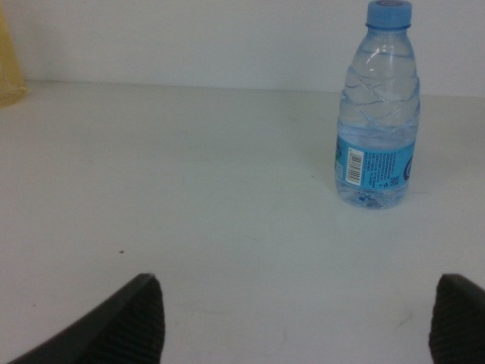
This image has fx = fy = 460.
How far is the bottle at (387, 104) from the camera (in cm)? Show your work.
Real size ≈ 5.9 cm
Endpoints: (340, 98), (419, 108)
Size in pixels = √((419 - 340)² + (108 - 98)²) = 80 px
Distance = focal length · real size / size in pixels = 460 · 5.9 / 80 = 33.9 cm
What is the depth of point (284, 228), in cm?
37.4
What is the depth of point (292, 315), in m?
0.30
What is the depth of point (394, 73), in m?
0.32
